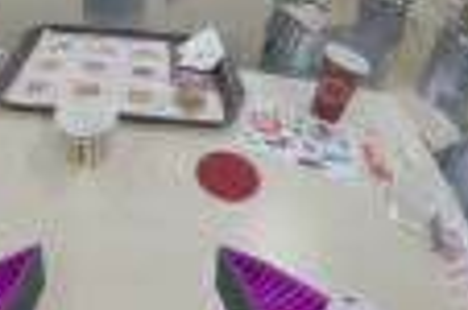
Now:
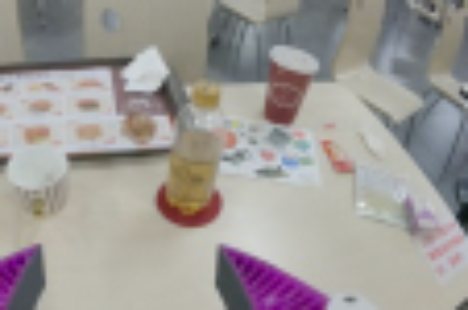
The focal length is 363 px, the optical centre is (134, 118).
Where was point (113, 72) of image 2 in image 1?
[170, 46]
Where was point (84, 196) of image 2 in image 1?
[127, 154]
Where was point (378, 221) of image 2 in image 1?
[406, 229]
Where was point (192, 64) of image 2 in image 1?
[246, 56]
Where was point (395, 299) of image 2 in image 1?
[411, 309]
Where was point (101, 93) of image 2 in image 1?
[156, 63]
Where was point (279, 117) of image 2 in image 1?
[325, 114]
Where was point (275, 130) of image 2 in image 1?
[319, 125]
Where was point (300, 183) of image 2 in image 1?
[337, 179]
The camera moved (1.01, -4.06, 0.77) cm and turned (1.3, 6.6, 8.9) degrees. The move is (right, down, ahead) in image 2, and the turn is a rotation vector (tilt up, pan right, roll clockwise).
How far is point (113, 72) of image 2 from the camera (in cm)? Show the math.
In image 1: (170, 46)
Lens distortion: small
Without the rotation = (170, 46) rotated by (-1.3, -6.6, -8.9) degrees = (117, 53)
Shift in y = 53 - 72 = -19 px
Pixels from centre = 53 - 118 = -65 px
Depth = (focal length × move down - pixels from centre × move ahead) / shift = (363 × (-4.06) - (-65) × 0.77) / (-19) = (-1473.78 - (-50.05)) / (-19) = -1423.73 / (-19) = 74.9 cm
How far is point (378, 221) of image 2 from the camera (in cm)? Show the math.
In image 1: (406, 229)
Lens distortion: too large to triangulate
Estimated depth ≈ 43.8 cm
